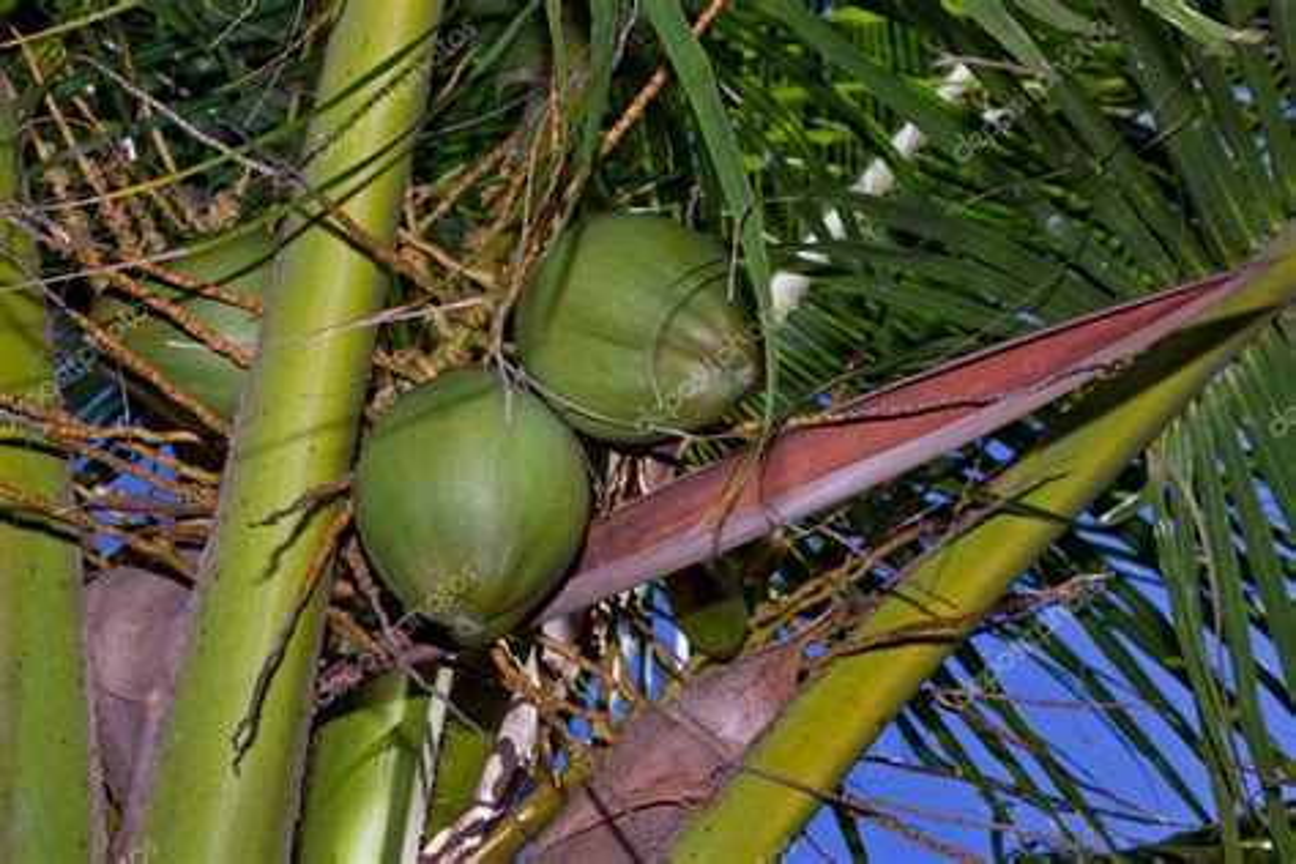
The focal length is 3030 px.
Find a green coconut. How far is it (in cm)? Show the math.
Location: (471, 501)
Edges: (463, 370), (482, 643)
Size in pixels = √((482 - 463)² + (643 - 370)²) = 274 px
Physical size ≈ 23.0 cm
Distance = focal length · physical size / size in pixels = 3030 · 23.0 / 274 = 254.3 cm
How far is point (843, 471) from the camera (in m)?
2.644
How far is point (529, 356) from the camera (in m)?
2.645
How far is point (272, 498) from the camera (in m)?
2.630
